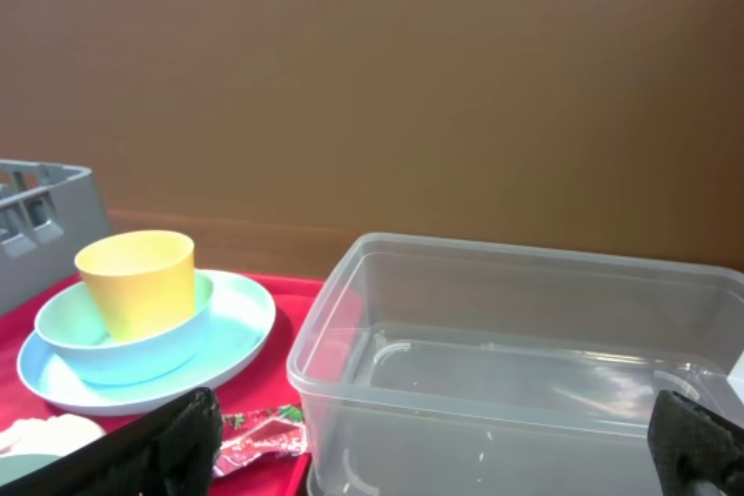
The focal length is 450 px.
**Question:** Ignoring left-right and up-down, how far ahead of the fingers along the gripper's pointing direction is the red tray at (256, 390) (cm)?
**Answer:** 18.8 cm

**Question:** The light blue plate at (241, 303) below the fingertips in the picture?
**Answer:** no

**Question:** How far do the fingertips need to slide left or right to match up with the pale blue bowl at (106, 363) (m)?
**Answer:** 0.224 m left

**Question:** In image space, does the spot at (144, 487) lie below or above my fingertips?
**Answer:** below

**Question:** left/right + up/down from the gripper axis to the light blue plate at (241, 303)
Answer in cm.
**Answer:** 18.5 cm left, then 15.4 cm down

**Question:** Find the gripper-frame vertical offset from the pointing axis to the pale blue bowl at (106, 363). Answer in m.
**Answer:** 0.126 m down

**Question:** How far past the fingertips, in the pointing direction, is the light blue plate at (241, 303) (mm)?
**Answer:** 288 mm

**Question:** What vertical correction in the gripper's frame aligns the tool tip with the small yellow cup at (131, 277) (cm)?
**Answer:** 7.8 cm down

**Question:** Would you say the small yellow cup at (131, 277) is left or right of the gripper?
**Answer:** left

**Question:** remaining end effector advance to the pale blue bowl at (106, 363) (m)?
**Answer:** 0.167 m

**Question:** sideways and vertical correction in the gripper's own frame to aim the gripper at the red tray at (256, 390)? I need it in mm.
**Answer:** 136 mm left, then 167 mm down

